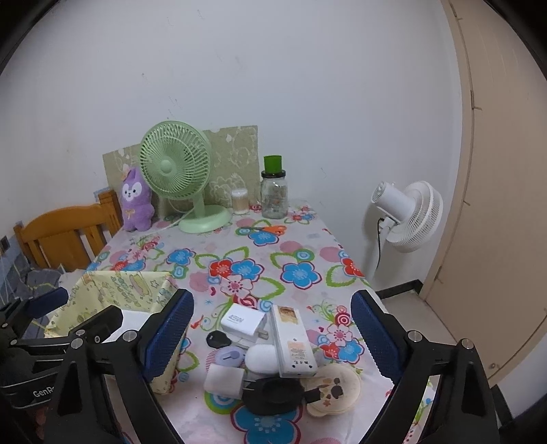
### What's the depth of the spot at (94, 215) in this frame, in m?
Somewhere near 0.619 meters.

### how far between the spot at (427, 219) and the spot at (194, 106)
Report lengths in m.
Around 0.844 meters, point to point.

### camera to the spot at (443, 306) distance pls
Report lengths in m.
It's 0.933 meters away.

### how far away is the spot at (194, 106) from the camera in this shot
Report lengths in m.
0.562 meters from the camera.

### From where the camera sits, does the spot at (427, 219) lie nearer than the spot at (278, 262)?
no

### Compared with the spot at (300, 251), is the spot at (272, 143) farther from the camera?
yes

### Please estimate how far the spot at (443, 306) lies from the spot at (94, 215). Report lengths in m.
Straight line: 1.895 meters.

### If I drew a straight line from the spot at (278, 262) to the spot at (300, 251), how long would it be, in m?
I get 0.067 meters.

